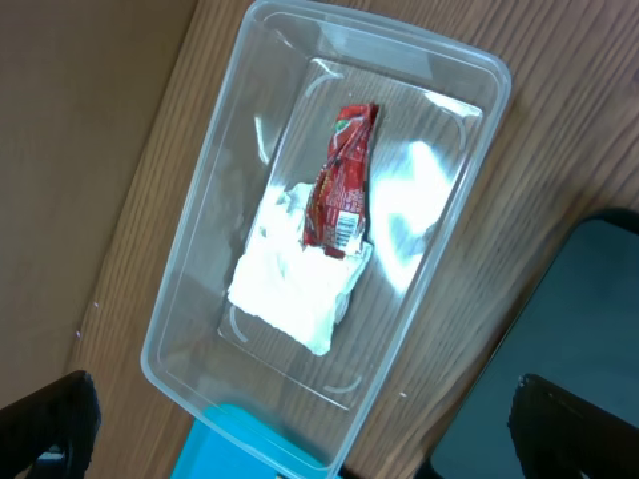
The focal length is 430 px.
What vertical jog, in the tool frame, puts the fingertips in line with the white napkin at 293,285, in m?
0.130 m down

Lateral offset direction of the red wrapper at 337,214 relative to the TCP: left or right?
right

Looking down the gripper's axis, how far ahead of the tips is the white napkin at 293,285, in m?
0.265 m

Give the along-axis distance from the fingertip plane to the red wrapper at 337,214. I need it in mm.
257 mm

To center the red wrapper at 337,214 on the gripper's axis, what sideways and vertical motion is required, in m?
0.027 m right, 0.058 m down

